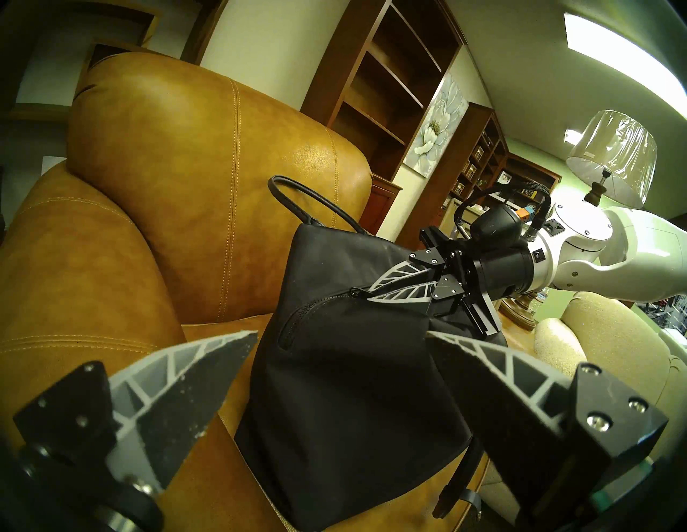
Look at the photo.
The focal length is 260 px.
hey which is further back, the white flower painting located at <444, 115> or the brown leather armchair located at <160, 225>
The white flower painting.
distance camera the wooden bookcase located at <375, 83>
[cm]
180.2 cm.
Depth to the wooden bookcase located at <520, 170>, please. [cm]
388.2 cm.
